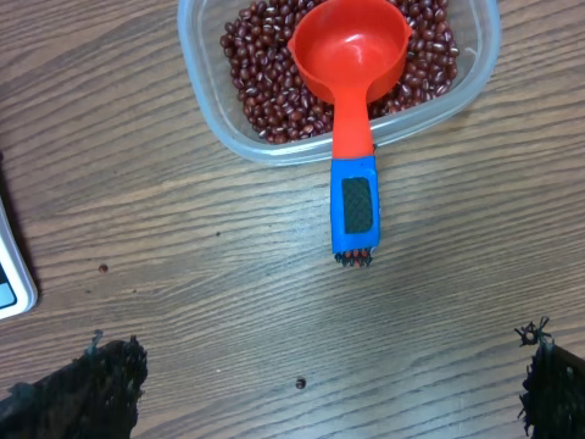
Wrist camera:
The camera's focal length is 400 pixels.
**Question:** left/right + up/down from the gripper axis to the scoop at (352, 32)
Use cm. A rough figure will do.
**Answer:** 1 cm to the right, 7 cm up

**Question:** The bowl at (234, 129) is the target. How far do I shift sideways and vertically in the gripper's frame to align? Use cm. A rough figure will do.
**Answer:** 6 cm to the left, 3 cm up

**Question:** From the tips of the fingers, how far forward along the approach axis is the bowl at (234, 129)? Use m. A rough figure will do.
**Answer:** 0.14 m

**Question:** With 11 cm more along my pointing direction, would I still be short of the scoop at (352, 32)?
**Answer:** yes

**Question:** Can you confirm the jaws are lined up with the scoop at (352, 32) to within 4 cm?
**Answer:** no

